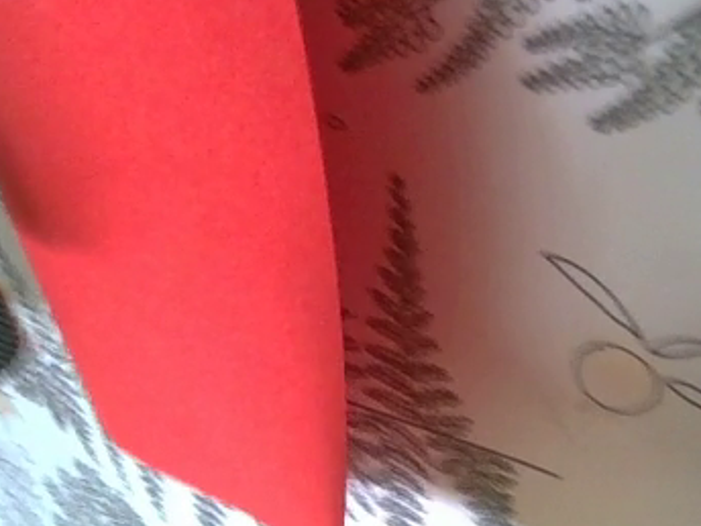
the surface at <500, 186> distance from viewpoint - 3 in
d(the surface at <400, 347>, the surface at <500, 186>) - 1 in
depth to the surface at <430, 347> - 4 in
the surface at <400, 347> depth estimate - 4 in
farther from viewpoint the surface at <15, 133> vs the surface at <565, 200> - the surface at <15, 133>
camera depth of the surface at <316, 213> - 4 in
sensor-to-surface at <325, 76> distance - 3 in
